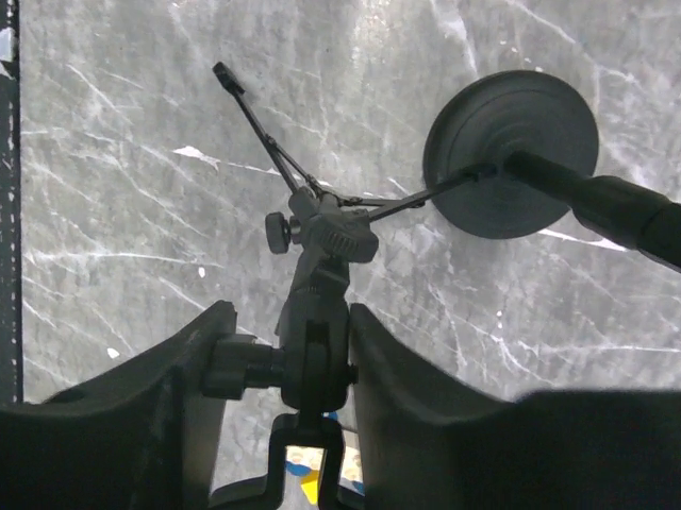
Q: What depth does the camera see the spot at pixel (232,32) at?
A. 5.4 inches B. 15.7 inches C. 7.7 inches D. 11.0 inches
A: D
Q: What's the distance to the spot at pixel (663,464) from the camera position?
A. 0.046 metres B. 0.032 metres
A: B
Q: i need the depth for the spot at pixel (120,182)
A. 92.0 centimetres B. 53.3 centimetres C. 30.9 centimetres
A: C
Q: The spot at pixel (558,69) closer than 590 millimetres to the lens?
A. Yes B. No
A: A
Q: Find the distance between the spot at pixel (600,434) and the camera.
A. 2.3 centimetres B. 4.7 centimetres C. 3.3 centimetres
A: C
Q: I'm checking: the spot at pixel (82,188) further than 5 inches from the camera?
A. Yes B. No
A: A
